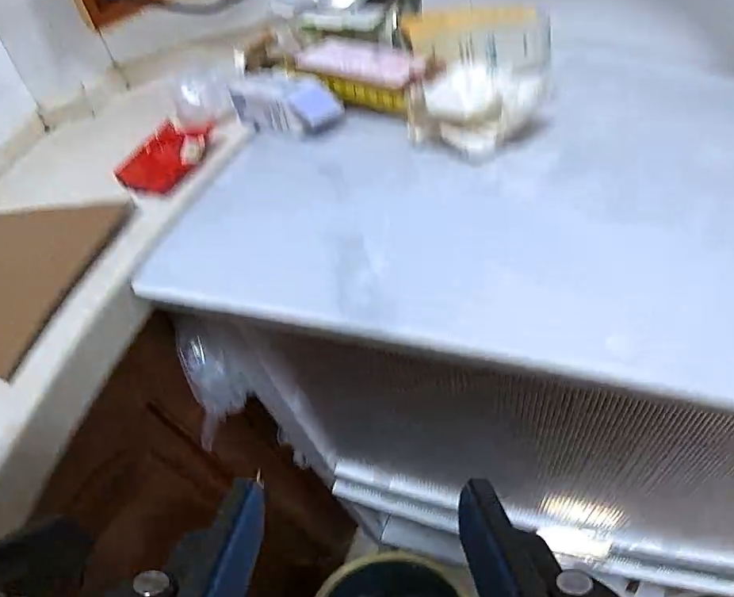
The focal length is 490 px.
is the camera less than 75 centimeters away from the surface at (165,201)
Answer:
yes
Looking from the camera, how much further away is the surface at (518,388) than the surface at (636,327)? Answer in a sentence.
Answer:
Depth difference is 6.7 centimeters.
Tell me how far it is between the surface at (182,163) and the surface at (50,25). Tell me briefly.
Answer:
Around 46.5 centimeters, point to point.
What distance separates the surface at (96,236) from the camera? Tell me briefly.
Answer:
Roughly 32.4 centimeters.
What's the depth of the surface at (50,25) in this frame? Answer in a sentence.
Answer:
The depth is 52.4 centimeters.
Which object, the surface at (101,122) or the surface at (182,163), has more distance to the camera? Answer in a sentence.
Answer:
The surface at (101,122) is more distant.
